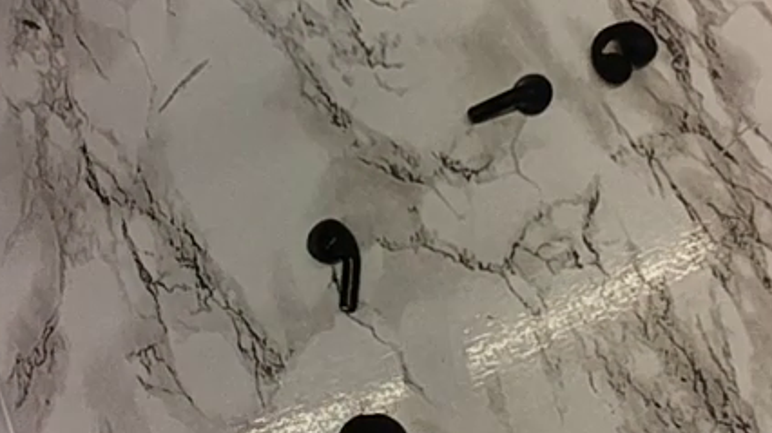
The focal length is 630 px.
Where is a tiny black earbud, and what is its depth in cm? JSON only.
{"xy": [332, 245], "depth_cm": 21.7}
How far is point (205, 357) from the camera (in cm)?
21.3
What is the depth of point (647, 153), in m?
0.223
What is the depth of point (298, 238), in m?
0.224
